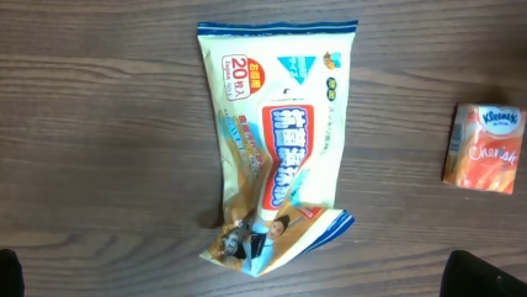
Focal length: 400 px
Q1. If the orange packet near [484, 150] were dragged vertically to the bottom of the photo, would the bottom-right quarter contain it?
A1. yes

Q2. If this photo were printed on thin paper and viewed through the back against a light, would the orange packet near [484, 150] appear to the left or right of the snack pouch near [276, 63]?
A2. left

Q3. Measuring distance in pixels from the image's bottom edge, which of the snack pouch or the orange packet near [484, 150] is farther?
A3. the snack pouch

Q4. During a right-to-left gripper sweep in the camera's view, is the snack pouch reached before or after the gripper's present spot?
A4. before

